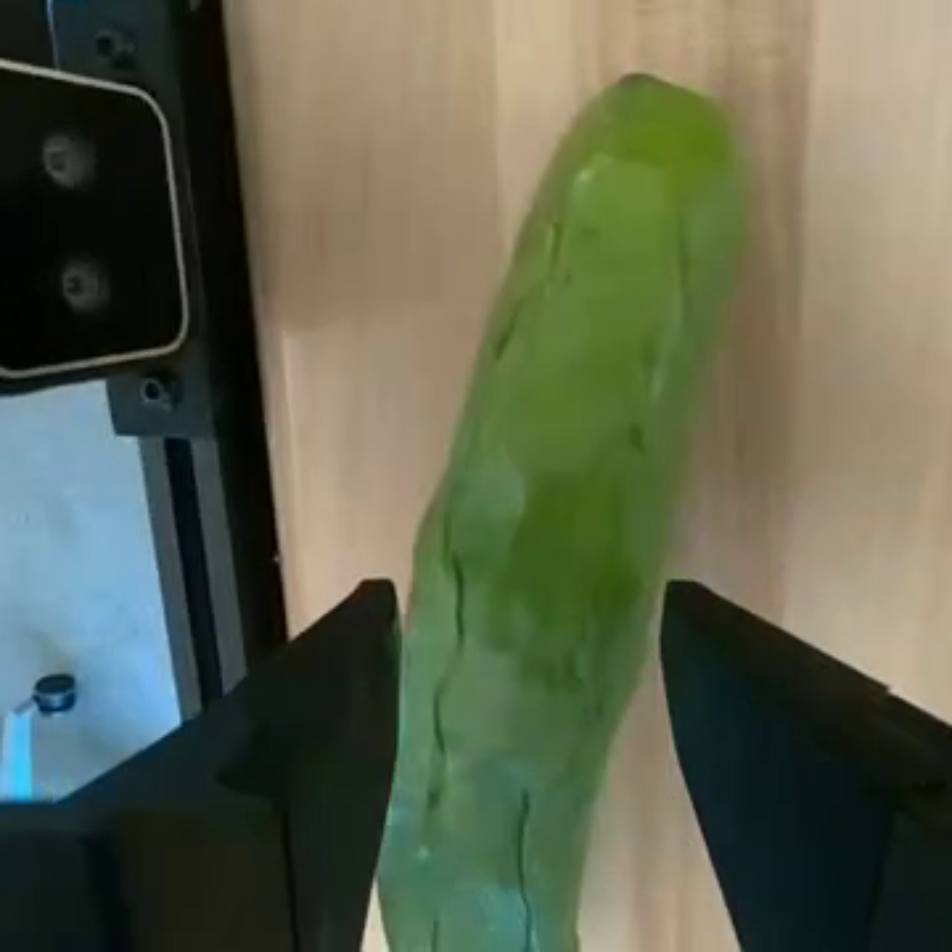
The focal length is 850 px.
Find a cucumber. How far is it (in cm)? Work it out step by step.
Position in the image: (575, 477)
Edge pixels: (434, 494), (666, 545)
Span in the image = √((666 - 434)² + (545 - 494)²) = 238 px
Actual span ≈ 3.2 cm
Depth = focal length × actual span / span in the image = 850 × 3.2 / 238 = 11.4 cm
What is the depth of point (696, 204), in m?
0.101
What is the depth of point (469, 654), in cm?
11.2
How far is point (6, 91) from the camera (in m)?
0.114
